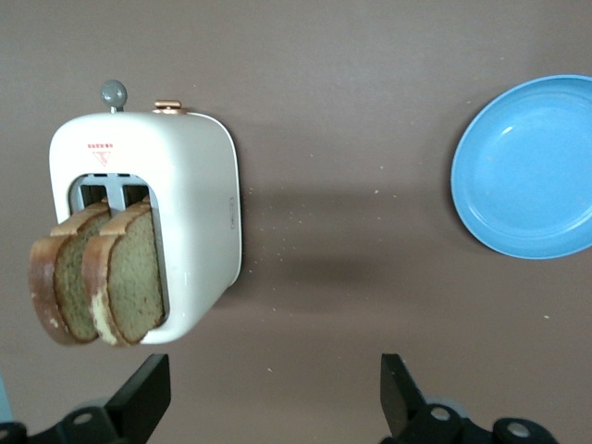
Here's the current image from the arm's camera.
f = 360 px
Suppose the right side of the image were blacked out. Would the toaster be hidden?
no
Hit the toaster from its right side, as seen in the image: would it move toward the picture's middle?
no
